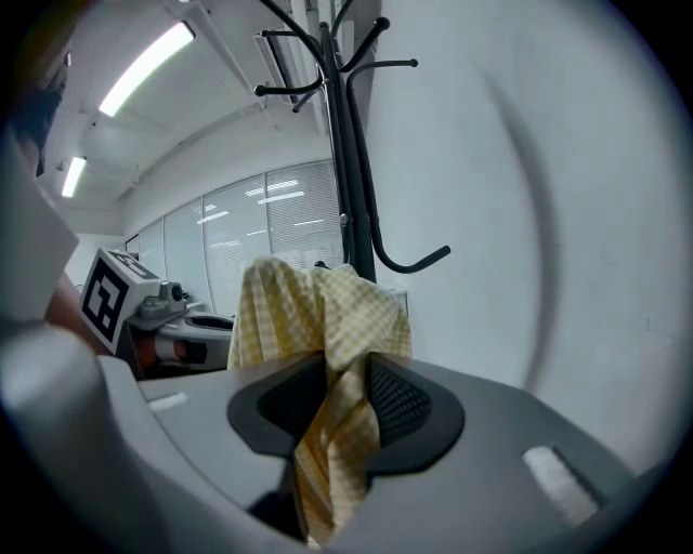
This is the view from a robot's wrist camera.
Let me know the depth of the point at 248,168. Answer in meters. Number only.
1.779
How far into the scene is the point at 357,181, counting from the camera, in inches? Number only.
7.9
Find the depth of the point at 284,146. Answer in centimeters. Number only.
174.8
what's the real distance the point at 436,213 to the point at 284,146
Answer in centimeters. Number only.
213.7
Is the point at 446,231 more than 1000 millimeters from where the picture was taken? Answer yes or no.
no
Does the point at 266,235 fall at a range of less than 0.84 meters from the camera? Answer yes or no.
no
